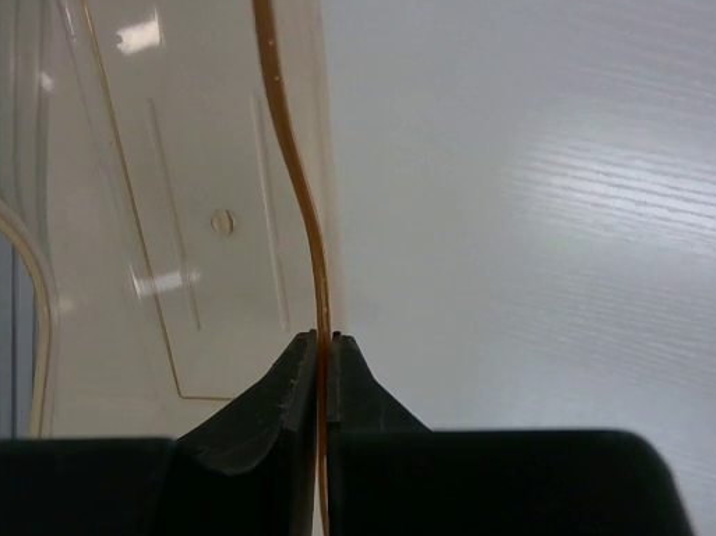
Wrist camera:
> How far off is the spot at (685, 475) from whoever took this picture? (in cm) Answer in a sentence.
I'd say 27.0 centimeters.
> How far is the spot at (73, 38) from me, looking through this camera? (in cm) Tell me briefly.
Approximately 24.4 centimeters.
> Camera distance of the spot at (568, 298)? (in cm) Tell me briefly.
About 25.8 centimeters.
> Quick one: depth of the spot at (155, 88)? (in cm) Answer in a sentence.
The camera is 24.8 centimeters from the spot at (155, 88).
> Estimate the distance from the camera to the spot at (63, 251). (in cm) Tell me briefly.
26.9 centimeters or so.
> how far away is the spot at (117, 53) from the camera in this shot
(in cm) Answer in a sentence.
The spot at (117, 53) sits about 24.6 centimeters away.
